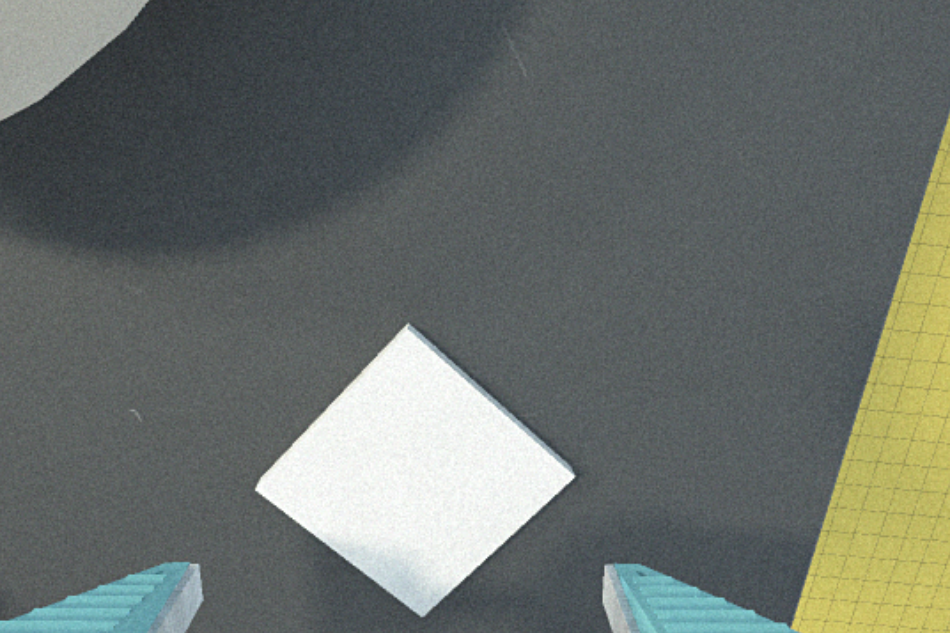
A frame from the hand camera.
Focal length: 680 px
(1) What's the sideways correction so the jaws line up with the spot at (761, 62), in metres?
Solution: Right by 0.075 meters.
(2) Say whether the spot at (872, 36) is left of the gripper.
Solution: No.
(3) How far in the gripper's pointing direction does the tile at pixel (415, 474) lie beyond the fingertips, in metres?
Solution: 0.029 meters.
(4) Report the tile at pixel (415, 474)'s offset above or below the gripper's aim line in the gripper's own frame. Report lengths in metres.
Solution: Up by 0.009 meters.
